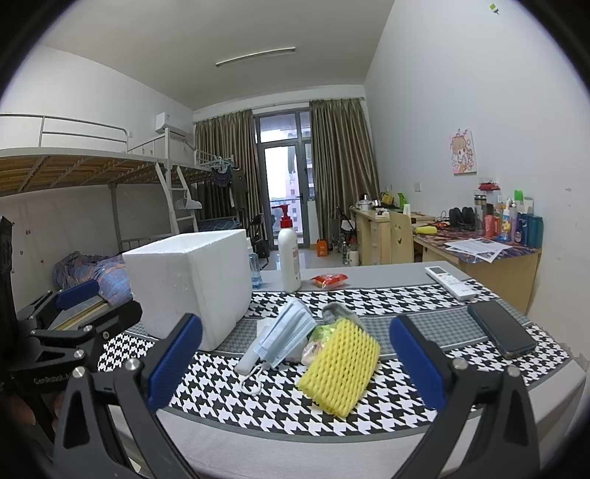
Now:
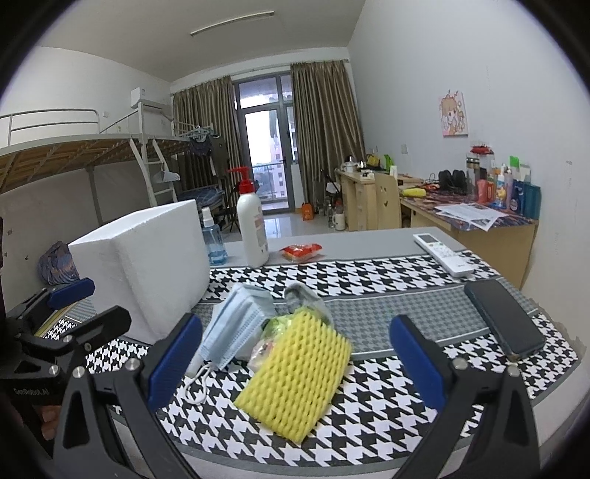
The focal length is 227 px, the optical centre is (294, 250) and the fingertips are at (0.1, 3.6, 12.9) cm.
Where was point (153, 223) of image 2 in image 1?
[218, 244]
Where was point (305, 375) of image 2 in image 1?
[349, 364]
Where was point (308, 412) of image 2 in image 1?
[352, 392]
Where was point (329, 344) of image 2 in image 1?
[365, 343]
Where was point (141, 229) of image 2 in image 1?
[208, 248]
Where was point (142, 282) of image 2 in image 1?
[205, 293]
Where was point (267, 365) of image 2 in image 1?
[322, 355]
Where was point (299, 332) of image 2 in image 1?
[343, 333]
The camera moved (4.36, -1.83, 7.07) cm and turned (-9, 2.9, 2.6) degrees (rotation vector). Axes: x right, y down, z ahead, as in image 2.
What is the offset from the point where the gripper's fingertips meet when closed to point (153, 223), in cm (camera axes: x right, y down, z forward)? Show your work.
Same point in image 1: (218, 244)
Lens distortion: too large to triangulate
Estimated depth ≈ 23.8 cm
Right of the camera ≈ -17.3 cm
Down from the camera ≈ -3.3 cm
Offset = (right, down, depth) − fingertips = (-17.3, -3.3, 23.8) − (0.1, 3.6, 12.9) = (-17.4, -6.9, 10.9) cm
Would closing now pinch that exact spot? no
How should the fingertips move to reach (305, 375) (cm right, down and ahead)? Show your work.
Same point in image 1: (349, 364)
Lens distortion: large, but it has little effect on this depth
With the camera's turn undone = (349, 364) rotated by (9, -2.9, -2.6) degrees = (338, 319)
Disparity in y = 319 − 375 = -56 px
Pixels from centre = 319 − 250 = 69 px
Depth = (focal length × move down − pixels from centre × move ahead) ÷ disparity = (227 × (-1.83) − 69 × 7.07) ÷ (-56) = (-415.41 − 487.83) ÷ (-56) = -903.24 ÷ (-56) = 16.1 cm
Right of the camera ≈ 0.9 cm
Down from the camera ≈ 10.0 cm
Offset = (right, down, depth) − fingertips = (0.9, 10.0, 16.1) − (0.1, 3.6, 12.9) = (0.8, 6.4, 3.2) cm
Would closing now pinch that exact spot? no
